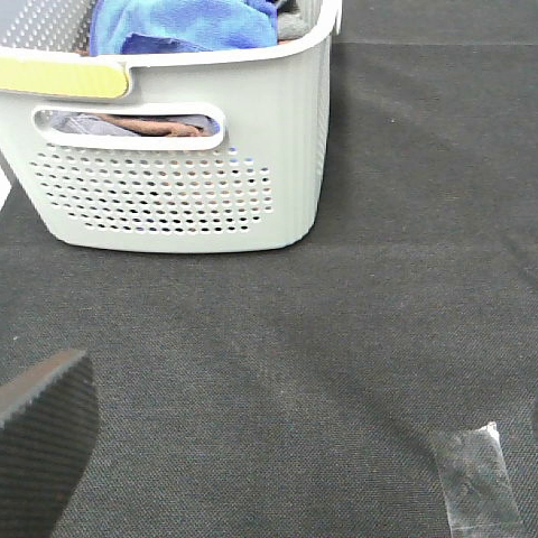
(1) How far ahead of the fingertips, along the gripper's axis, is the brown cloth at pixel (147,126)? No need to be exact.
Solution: Roughly 12 in.
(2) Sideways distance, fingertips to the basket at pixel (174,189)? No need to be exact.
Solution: From here, 4 in to the left.
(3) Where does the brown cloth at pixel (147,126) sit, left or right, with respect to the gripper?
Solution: Looks like left.
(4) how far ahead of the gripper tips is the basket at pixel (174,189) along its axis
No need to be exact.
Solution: Around 11 in to go.
